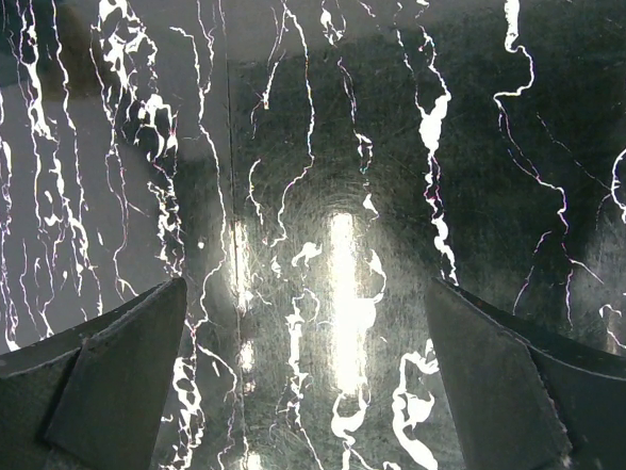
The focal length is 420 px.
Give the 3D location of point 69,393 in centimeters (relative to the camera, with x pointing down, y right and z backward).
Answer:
(3.0, -4.5, -7.7)

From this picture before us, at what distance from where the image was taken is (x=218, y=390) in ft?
0.977

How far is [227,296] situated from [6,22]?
0.302 meters

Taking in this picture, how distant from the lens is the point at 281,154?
251 mm

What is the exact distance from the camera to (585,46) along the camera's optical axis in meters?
0.181

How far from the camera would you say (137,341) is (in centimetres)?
10.7

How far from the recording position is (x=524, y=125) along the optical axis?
19.5cm

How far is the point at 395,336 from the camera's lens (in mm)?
236

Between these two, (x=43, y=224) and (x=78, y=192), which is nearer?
(x=78, y=192)

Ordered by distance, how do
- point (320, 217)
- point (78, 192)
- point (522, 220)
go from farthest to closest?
1. point (78, 192)
2. point (320, 217)
3. point (522, 220)

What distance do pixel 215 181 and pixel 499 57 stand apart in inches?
7.02

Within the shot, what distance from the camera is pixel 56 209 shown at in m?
0.348

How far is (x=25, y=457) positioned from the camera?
0.066 metres

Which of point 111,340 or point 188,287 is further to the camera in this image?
point 188,287

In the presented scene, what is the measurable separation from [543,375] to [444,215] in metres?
0.147

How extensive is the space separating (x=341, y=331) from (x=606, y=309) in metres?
0.134

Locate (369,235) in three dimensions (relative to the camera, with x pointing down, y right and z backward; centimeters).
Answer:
(0.0, 3.2, -23.4)

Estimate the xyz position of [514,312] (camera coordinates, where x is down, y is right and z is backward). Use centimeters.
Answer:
(3.9, 10.1, -20.7)

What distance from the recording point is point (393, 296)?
233 millimetres

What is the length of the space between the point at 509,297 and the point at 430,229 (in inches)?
2.01

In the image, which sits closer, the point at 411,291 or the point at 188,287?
the point at 411,291

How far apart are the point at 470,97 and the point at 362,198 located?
0.244 feet

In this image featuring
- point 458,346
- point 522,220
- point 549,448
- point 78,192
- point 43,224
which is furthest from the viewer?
point 43,224
